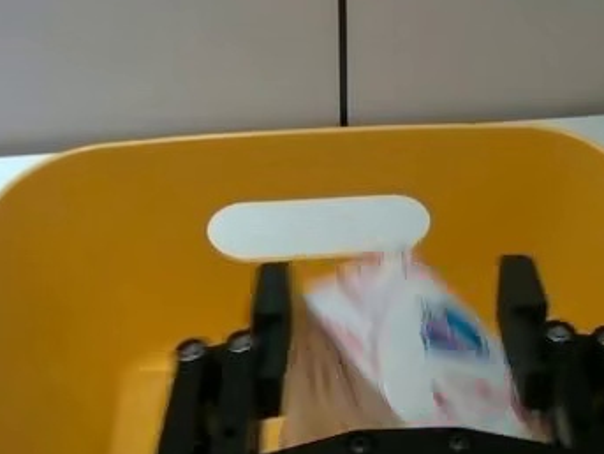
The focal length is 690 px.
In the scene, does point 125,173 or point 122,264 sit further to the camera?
point 122,264

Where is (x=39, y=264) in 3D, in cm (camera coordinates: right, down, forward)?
(-8.0, 1.2, 22.2)

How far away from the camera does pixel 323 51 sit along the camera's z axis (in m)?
0.36

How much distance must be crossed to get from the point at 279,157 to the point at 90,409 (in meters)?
0.12

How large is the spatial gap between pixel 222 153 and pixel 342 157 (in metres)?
0.03

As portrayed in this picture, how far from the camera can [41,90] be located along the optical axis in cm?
36.9

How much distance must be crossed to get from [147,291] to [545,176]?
0.14m

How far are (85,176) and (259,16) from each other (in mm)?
169

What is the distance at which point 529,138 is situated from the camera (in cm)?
19.3

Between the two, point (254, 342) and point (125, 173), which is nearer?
point (254, 342)

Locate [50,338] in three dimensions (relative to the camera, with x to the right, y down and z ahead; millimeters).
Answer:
(-81, 36, 233)

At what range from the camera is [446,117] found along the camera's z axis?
1.317ft

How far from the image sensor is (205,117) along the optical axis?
387 mm

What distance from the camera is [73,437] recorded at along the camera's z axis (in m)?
0.24

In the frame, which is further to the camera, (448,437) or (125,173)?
(125,173)

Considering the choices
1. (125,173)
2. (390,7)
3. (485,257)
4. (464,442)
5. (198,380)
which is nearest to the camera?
(464,442)

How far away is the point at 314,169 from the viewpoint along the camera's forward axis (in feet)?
0.67

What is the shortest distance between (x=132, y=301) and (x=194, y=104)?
0.509ft

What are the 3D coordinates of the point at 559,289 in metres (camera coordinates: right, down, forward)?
(0.084, 0.020, 0.220)

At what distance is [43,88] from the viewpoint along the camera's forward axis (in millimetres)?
369

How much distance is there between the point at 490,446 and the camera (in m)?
0.11

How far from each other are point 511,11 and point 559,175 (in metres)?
0.18

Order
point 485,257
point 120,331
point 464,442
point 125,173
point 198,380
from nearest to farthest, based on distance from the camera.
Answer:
point 464,442
point 198,380
point 125,173
point 485,257
point 120,331
